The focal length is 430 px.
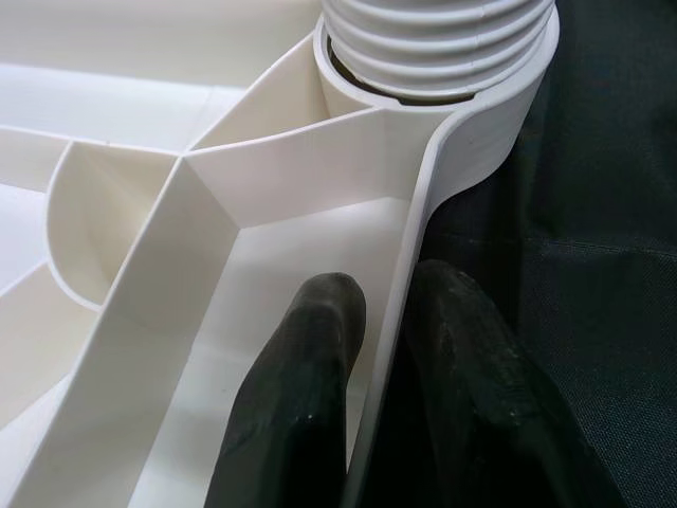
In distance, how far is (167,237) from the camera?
0.119 meters

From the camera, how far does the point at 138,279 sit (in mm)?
111

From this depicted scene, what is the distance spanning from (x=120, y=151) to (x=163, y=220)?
1.17 inches

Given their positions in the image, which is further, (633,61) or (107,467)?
(633,61)

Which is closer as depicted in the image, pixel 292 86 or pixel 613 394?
pixel 613 394

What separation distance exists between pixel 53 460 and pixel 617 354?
0.128 metres

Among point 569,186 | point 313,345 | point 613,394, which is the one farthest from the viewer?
point 569,186

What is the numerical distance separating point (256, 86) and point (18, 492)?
4.46 inches

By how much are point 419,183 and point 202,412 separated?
0.287ft

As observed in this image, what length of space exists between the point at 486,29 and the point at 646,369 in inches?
3.26

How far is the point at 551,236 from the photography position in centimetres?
11.8

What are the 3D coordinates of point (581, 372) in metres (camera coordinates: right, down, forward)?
(0.056, 0.028, 0.100)

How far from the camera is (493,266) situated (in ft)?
0.386

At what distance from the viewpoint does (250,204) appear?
0.139 m

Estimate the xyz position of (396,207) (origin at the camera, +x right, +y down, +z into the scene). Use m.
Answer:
(0.016, -0.014, 0.131)

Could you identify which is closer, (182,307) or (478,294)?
(478,294)

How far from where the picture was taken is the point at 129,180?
0.130 m

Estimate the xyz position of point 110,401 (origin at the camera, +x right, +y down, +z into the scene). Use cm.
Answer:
(-5.5, 3.5, 10.1)

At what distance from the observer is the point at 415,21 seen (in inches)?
3.20

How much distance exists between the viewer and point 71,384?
95mm

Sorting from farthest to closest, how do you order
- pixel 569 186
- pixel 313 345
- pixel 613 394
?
1. pixel 569 186
2. pixel 613 394
3. pixel 313 345

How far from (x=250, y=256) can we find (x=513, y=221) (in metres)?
0.083

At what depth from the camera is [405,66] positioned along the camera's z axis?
0.093 metres
